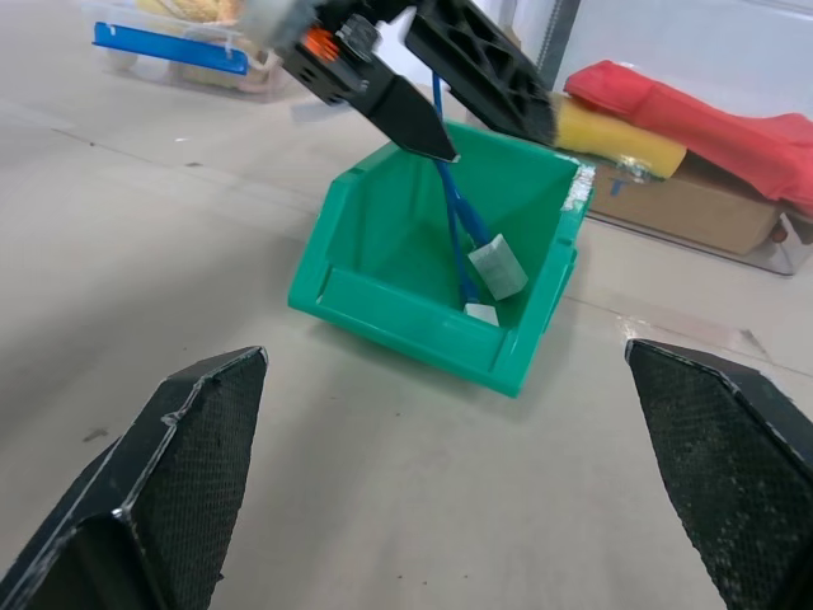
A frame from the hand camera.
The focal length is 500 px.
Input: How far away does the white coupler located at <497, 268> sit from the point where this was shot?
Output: 28.9 centimetres.
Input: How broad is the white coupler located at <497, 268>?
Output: 2.3 centimetres.
